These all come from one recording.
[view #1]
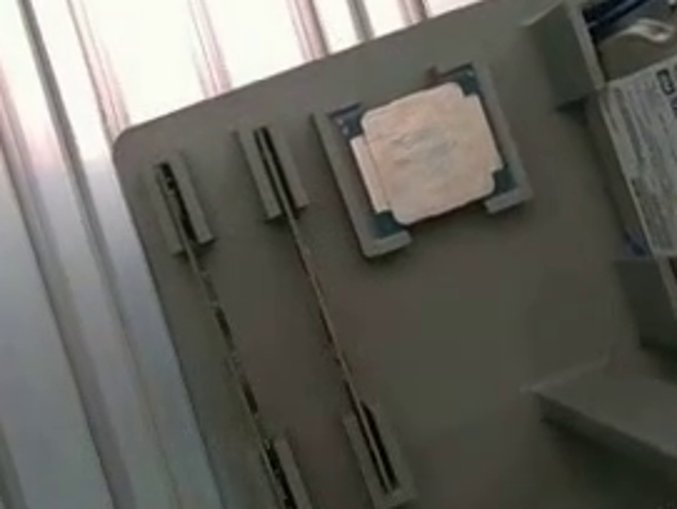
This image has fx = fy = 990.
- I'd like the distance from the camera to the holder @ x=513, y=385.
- It's roughly 37.2 cm from the lens.
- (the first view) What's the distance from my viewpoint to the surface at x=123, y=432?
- Around 36.4 cm.
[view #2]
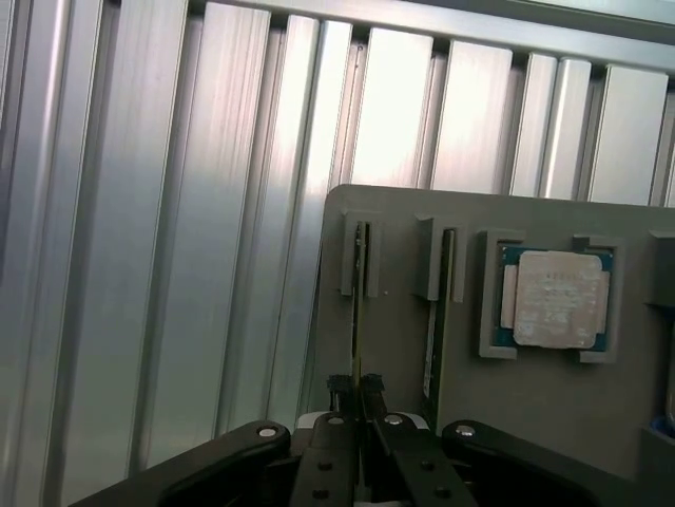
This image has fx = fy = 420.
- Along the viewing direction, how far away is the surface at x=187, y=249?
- I'd estimate 20.1 cm.
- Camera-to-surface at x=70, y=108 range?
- That's 19.8 cm.
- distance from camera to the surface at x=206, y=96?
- Approximately 20.0 cm.
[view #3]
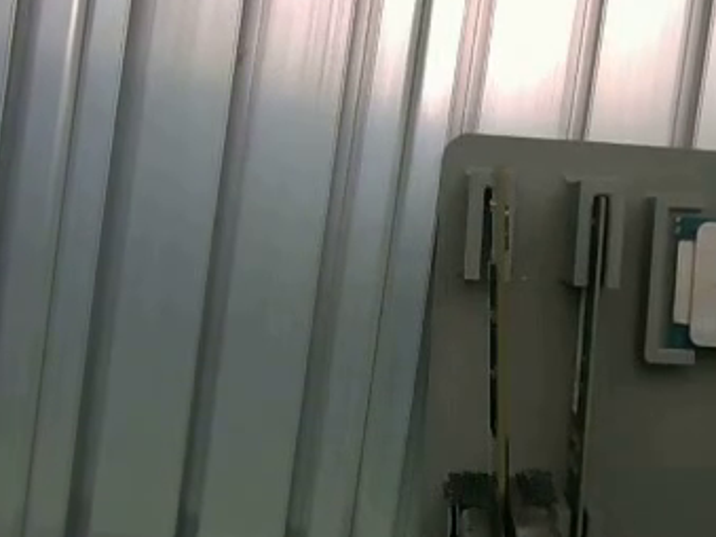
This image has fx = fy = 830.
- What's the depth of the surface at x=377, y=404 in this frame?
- Somewhere near 30.3 cm.
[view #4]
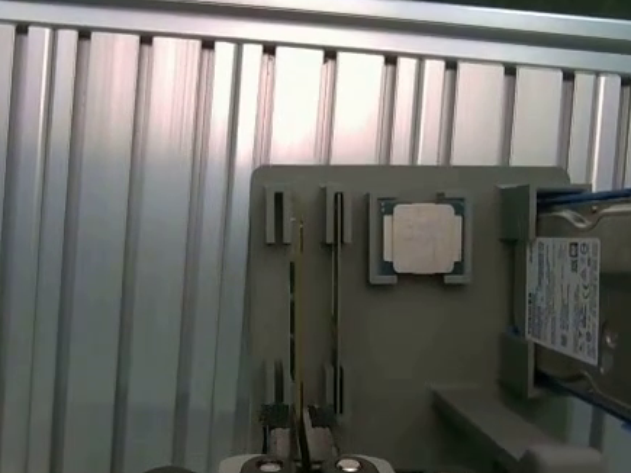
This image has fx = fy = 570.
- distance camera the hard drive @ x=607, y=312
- It's roughly 27.6 cm from the lens.
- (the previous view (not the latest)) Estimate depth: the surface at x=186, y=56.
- Estimated at 30.4 cm.
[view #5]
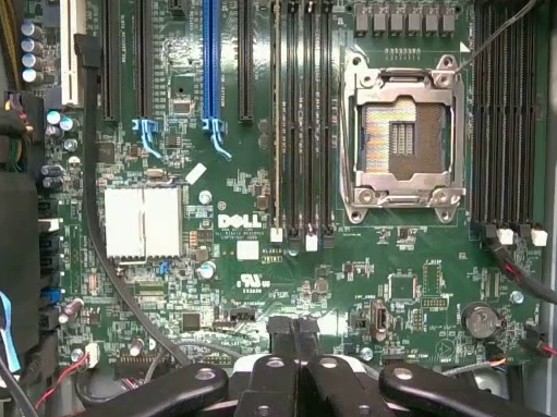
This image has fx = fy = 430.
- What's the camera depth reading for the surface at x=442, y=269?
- Roughly 27.1 cm from the viewpoint.
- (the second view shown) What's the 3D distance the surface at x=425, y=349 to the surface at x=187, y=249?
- Close to 12.4 cm.
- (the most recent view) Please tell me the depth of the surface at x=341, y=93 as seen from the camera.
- It's roughly 25.8 cm from the lens.
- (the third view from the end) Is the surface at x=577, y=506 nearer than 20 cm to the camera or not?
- no
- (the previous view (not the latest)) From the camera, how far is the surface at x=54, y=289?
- Close to 35.3 cm.
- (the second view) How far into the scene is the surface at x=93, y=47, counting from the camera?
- 19.8 cm.
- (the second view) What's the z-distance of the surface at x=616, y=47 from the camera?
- Somewhere near 20.6 cm.
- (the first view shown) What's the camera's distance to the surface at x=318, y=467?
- Roughly 36.1 cm from the viewpoint.
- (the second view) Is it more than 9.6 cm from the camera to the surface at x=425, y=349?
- yes
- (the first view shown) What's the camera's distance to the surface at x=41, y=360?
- Looks like 36.1 cm.
